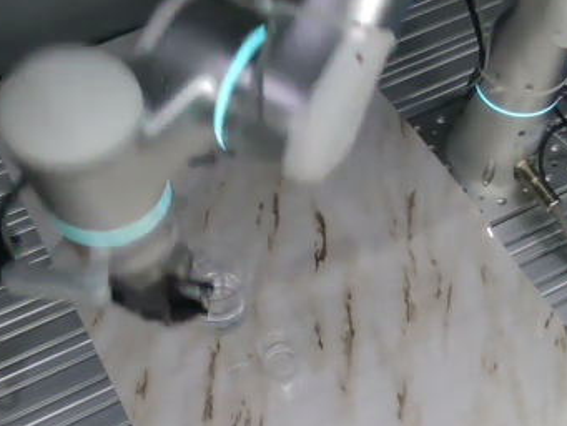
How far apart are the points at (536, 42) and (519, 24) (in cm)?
3.1
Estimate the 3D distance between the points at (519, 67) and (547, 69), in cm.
3.6
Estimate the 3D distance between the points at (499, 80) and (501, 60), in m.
0.032
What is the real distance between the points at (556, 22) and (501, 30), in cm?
9.1
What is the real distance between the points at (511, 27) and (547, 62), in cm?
6.6
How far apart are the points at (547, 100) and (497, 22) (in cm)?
13.5
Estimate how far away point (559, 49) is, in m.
0.973
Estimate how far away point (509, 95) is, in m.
1.054
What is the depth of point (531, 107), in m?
1.068
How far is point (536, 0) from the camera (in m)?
0.913
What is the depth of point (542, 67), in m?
0.999
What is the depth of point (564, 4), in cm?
88.7
